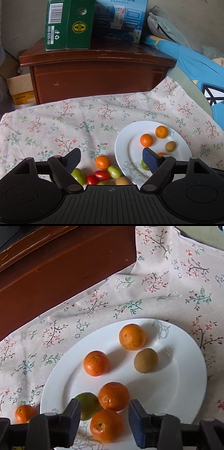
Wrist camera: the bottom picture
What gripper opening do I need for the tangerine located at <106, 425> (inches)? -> 1.3 in.
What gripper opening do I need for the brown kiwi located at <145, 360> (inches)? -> 1.1 in.
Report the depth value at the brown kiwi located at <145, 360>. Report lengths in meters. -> 0.255 m.
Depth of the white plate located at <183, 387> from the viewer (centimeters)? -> 22.1 cm.
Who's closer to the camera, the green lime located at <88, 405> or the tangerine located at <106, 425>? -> The tangerine.
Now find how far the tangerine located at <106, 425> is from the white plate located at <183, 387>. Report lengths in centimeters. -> 8.8 cm.
